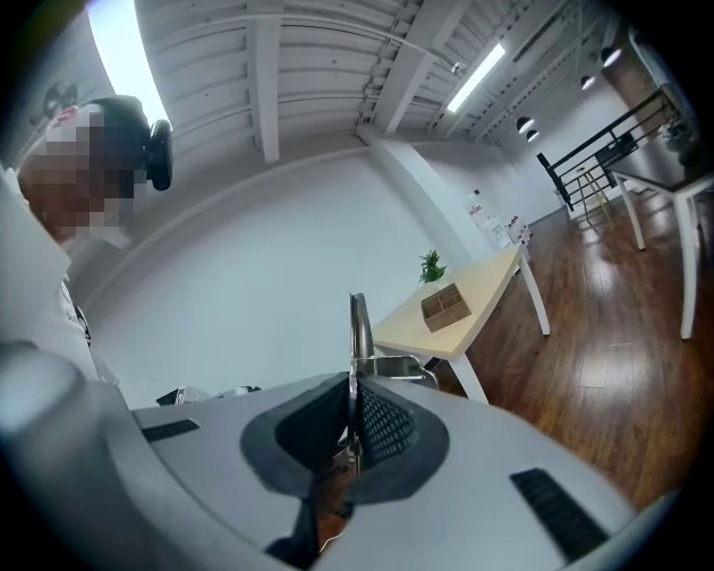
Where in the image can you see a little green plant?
[432,265]

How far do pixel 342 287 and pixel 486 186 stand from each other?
3.553 meters

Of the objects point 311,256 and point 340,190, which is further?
point 340,190

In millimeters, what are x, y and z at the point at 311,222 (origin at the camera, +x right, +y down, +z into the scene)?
(-420, -579, 1490)

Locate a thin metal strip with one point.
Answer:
(359, 318)

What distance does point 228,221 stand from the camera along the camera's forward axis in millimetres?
1273

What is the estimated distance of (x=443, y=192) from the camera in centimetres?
175.8

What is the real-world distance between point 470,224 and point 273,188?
7.194ft

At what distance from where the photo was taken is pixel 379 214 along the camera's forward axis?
171.9cm

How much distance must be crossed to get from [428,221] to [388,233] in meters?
0.581

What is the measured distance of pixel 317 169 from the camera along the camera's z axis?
1643mm

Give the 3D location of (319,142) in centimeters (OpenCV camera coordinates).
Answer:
(-42.7, -164.7, 160.5)

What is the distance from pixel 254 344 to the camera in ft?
3.786

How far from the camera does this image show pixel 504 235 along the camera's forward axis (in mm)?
1807

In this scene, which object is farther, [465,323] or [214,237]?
[214,237]

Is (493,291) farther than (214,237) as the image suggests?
No

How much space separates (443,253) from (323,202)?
1436mm

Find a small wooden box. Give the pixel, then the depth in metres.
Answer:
(443, 307), 0.687 metres

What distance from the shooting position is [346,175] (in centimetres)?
172.7

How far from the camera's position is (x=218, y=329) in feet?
3.592
